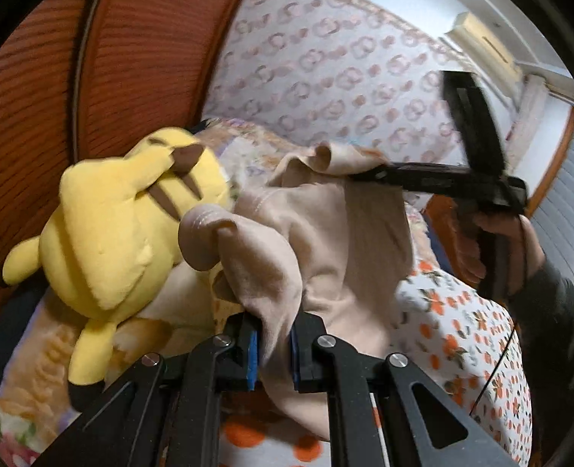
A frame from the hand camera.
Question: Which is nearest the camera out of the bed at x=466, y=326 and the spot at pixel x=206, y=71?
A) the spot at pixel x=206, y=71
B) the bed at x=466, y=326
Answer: B)

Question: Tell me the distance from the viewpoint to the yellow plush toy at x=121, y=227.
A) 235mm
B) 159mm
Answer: A)

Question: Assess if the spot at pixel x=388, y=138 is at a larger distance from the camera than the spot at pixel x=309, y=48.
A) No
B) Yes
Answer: B)

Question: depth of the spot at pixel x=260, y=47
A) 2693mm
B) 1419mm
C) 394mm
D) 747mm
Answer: B)

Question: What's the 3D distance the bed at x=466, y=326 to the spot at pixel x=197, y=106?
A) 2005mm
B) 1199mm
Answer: B)

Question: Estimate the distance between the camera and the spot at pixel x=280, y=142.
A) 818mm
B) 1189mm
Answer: B)

